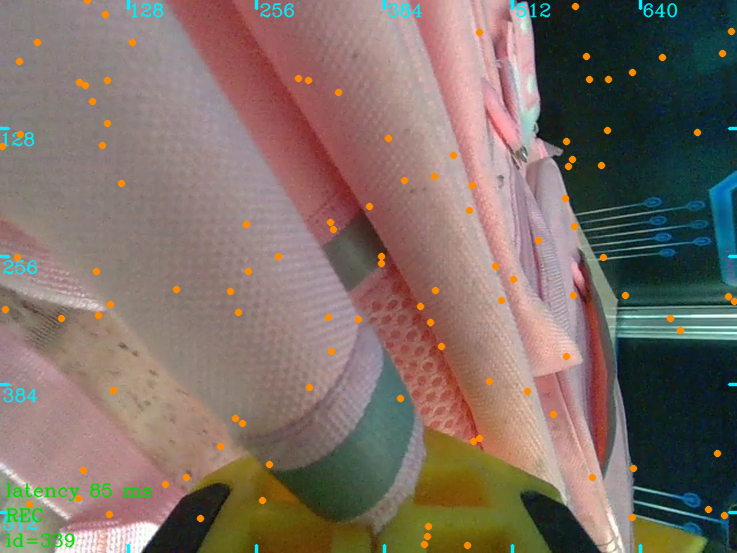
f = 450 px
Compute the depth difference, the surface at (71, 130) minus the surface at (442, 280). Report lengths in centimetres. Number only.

-3.9

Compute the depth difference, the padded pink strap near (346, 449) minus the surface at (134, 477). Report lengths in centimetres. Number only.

-9.6

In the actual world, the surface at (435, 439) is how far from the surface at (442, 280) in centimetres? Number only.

2.8

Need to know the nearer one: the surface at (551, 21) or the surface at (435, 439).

surface at (435, 439)

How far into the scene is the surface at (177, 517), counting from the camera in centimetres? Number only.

5.6

